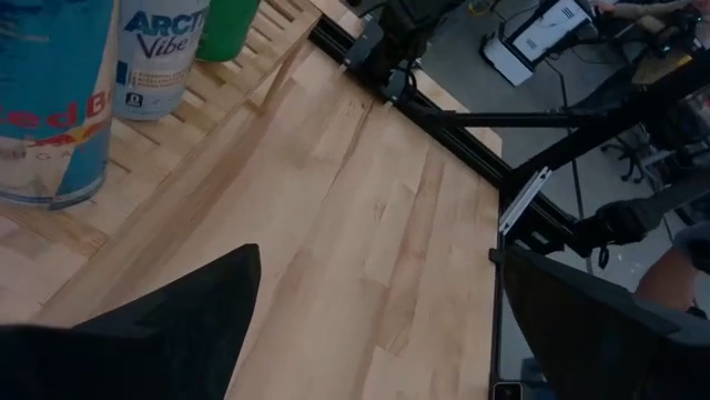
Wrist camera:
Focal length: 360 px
> Estimate how far from the lens the blue can at x=50, y=100 is. No need to be exact. Write numbers in words.
Five inches.
> What horizontal-and-vertical displacement aligns the gripper with the blue can at x=50, y=100? No need to be exact. Write numbers in words.
Left five inches, up two inches.
